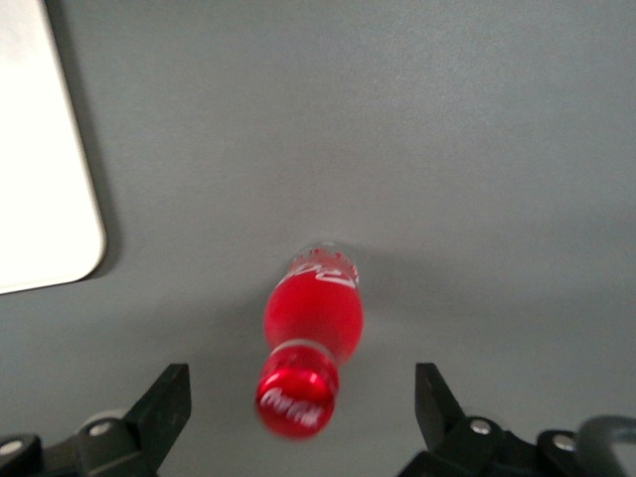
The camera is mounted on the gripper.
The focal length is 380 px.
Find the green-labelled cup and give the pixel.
Green-labelled cup not visible.

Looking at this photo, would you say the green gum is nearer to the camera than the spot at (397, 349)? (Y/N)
Green gum not visible.

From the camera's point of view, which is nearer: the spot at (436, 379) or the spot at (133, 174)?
The spot at (436, 379).

